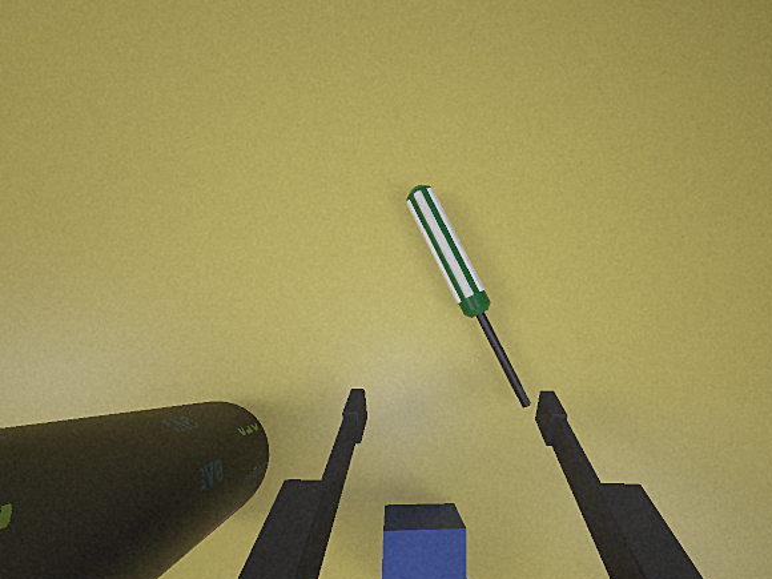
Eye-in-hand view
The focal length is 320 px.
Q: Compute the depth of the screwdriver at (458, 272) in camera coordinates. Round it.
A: 7 inches
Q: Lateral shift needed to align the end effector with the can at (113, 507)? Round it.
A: 3 inches left
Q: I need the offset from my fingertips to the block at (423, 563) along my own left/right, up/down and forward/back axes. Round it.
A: 0 inches left, 2 inches down, 2 inches back
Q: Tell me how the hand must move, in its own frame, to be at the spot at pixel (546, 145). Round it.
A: 2 inches right, 4 inches up, 4 inches forward
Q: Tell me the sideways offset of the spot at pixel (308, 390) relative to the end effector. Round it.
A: 3 inches left
